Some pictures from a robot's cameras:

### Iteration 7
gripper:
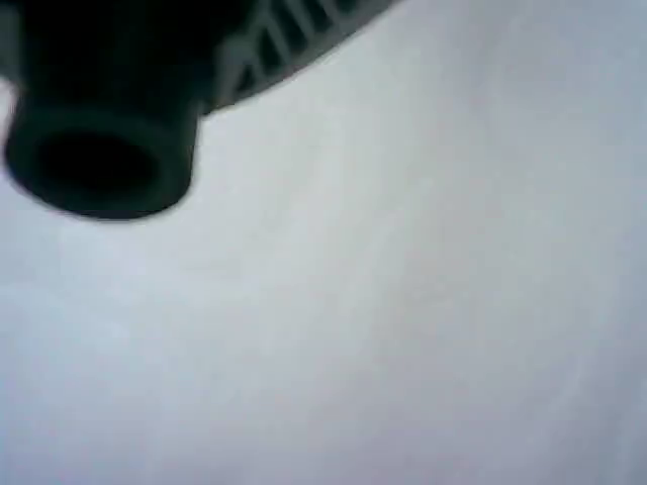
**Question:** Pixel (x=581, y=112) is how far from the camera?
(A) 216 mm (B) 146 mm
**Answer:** (A)


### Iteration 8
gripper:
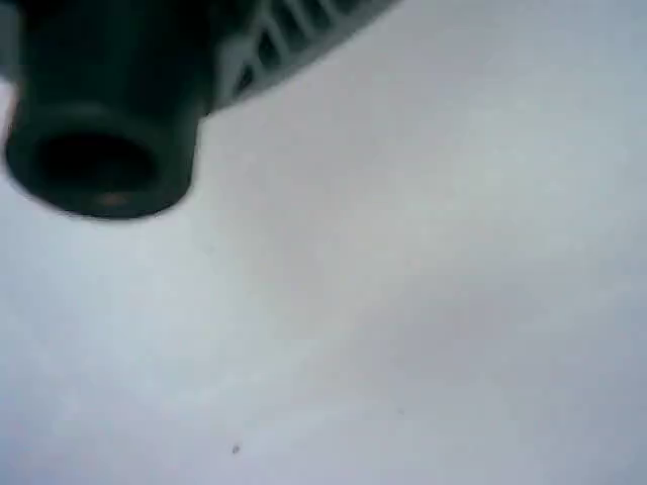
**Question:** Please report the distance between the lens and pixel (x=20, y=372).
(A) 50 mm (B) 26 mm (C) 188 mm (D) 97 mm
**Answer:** (C)

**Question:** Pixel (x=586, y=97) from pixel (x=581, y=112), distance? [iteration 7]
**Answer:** 7 mm

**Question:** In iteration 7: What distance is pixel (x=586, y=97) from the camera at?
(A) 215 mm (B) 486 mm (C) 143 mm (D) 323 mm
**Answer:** (A)

